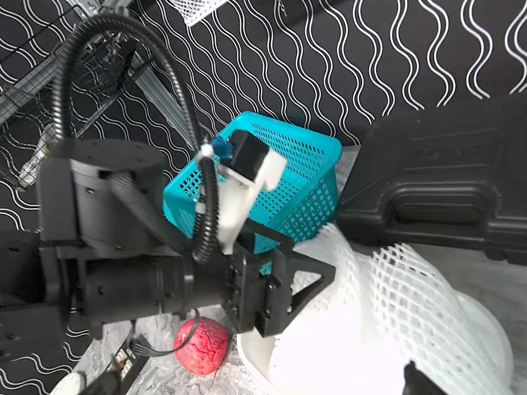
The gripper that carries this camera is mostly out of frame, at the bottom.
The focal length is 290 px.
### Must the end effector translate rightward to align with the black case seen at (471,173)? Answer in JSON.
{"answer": true}

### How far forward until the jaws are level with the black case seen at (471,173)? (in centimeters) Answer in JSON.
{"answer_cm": 23.2}

